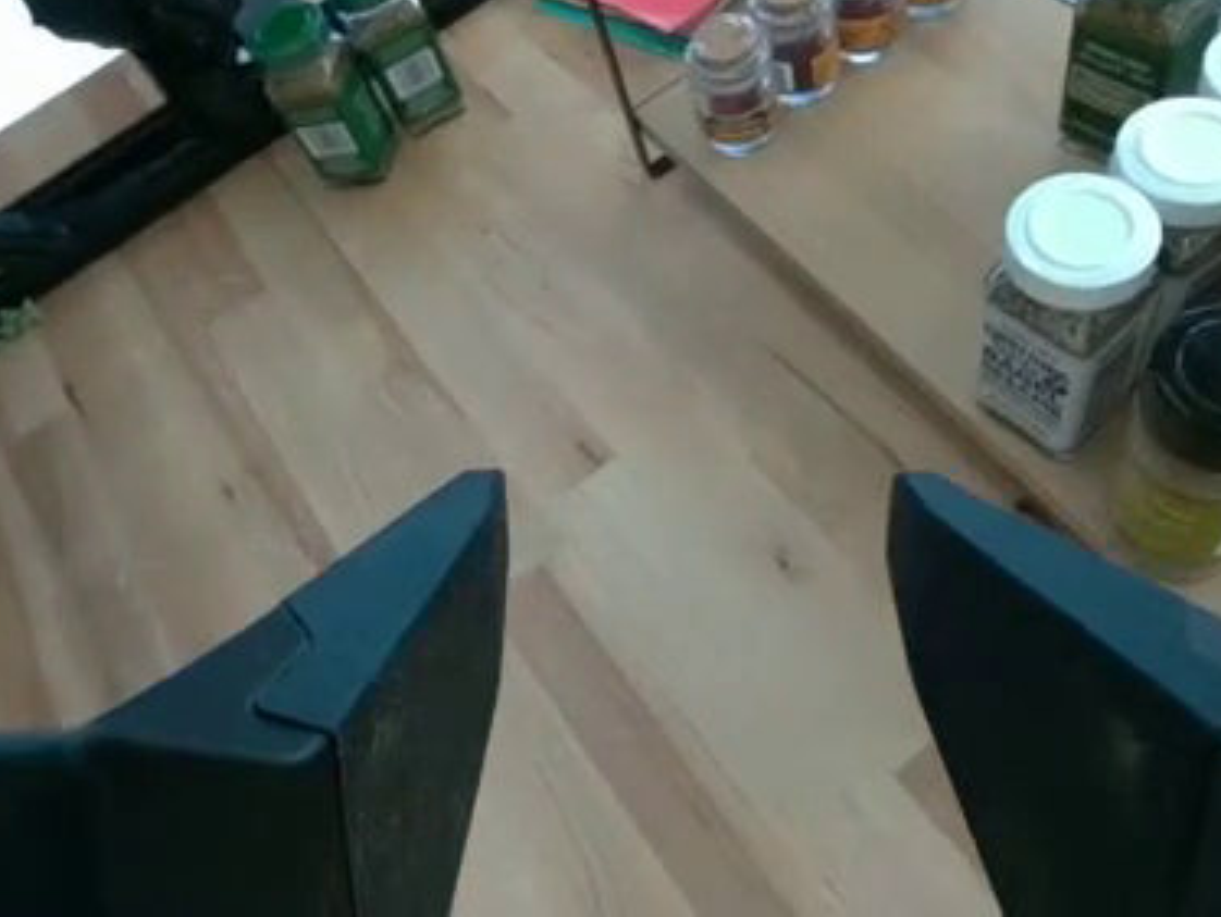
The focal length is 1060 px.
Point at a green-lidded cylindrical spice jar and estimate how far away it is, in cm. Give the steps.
Pixel: (318, 89)
Opposite edges: (274, 15), (373, 180)
Apparent size = sqrt((373 - 274)^2 + (180 - 15)^2) = 192 px
Physical size ≈ 10.6 cm
Distance from the camera = focal length * physical size / apparent size = 1060 * 10.6 / 192 = 58.5 cm
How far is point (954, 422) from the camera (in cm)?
42.3
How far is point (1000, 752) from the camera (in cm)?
8.2
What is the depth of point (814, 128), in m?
0.52
